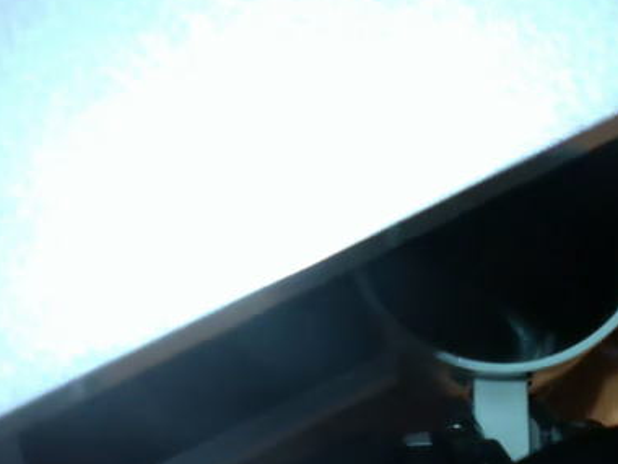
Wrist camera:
Input: How far is point (x=384, y=157) from me, looking through this camera? In cm, please.
Output: Approx. 10.7 cm.
Input: Depth reading at point (x=506, y=178)? In cm, please.
Output: Approx. 10.7 cm.
Input: what depth is point (x=495, y=52) at
In cm, please.
Output: Approx. 10.9 cm.
Input: Could you work out the distance between point (x=366, y=51) and point (x=384, y=157)? In cm, please.
Output: Approx. 1.7 cm.
Input: Report the point-to-point distance between point (x=181, y=277) and point (x=399, y=101). In cm, please.
Output: Approx. 4.1 cm.
Input: Find out if point (x=181, y=277) is farther than 25 cm from the camera
(yes/no)
Output: No.
